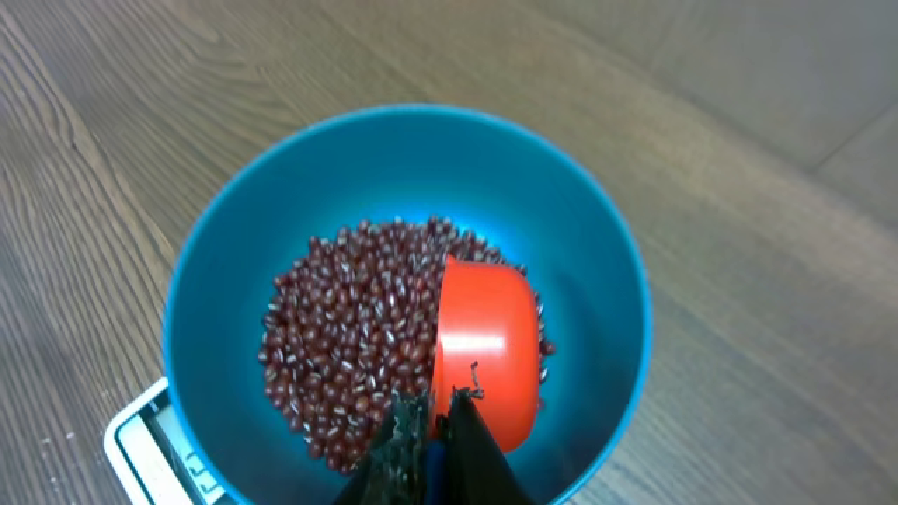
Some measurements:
- how to center the jaws on the blue bowl near (413, 162)? left or right, up or down, how much
- 1.6 centimeters left / 1.9 centimeters up
- how to center the jaws on the scoop near (487, 324)? left or right, up or down, how much
- 1.1 centimeters right / 0.2 centimeters up
- how far forward must the claw go to be level with the blue bowl near (413, 162)
A. 30.3 centimeters
B. 14.4 centimeters
C. 6.8 centimeters
D. 3.2 centimeters
- B. 14.4 centimeters
- What's the along-axis gap between the gripper tips and the scoop near (487, 324)?
A. 29.6 centimeters
B. 14.2 centimeters
C. 6.8 centimeters
D. 3.2 centimeters
- D. 3.2 centimeters
